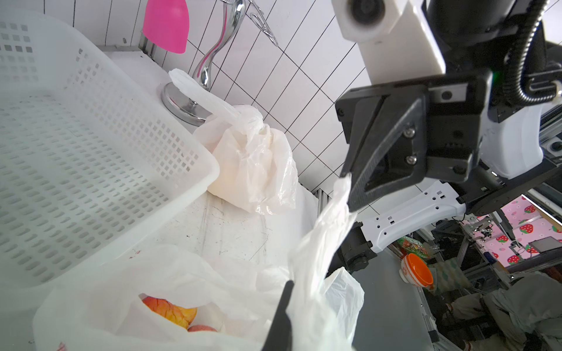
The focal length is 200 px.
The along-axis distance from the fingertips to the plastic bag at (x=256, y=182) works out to 27.3 cm.
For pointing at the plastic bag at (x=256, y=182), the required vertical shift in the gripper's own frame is down.
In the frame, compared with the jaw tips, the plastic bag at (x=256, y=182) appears higher.
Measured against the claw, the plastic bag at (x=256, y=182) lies left.
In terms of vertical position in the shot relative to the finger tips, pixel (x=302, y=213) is further up.
